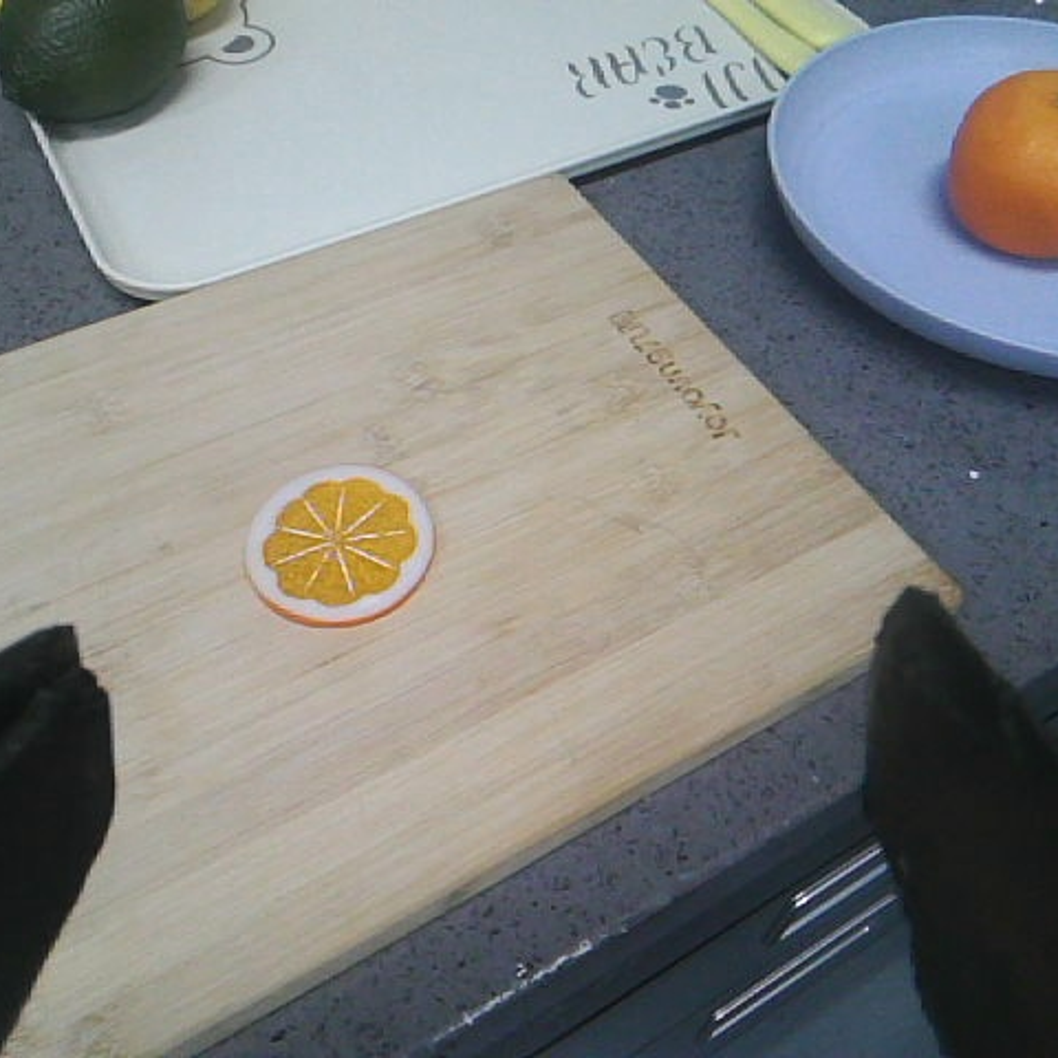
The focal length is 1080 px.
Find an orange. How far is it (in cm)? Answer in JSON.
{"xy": [1056, 155], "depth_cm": 39.7}
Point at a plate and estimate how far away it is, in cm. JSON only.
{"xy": [865, 120], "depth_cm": 48.4}
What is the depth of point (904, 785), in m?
0.095
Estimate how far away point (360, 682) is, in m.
0.306
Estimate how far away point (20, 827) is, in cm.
8.4
